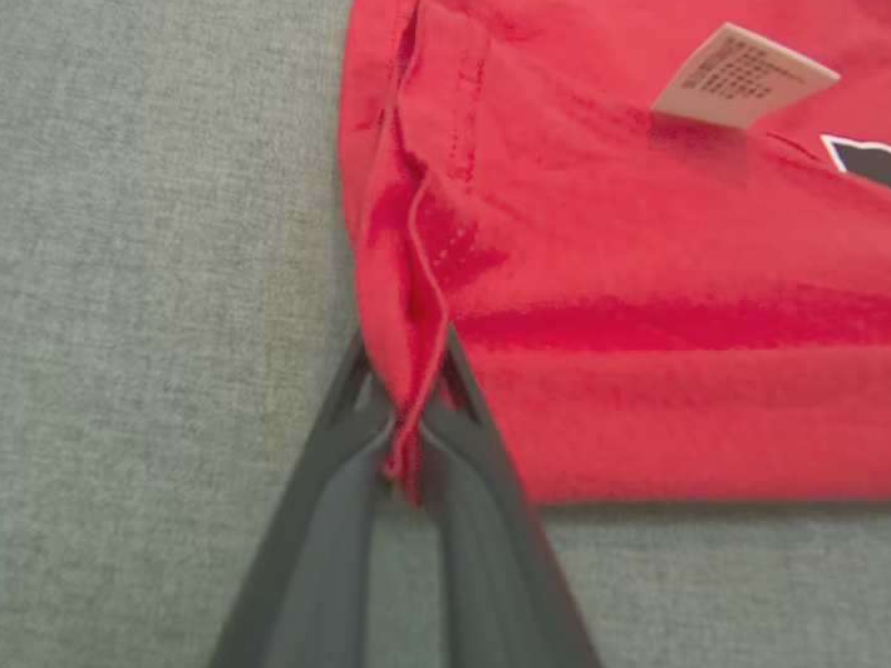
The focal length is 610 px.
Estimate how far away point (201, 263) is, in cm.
12.0
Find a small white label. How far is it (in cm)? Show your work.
Pixel: (742, 77)
Edge pixels: (730, 127), (769, 40)
Size in the image = √((769 - 730)² + (127 - 40)²) = 95 px
Physical size ≈ 2.3 cm
Distance = focal length × physical size / size in the image = 610 × 2.3 / 95 = 14.8 cm
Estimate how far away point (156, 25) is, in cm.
15.2
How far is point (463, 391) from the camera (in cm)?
8.8
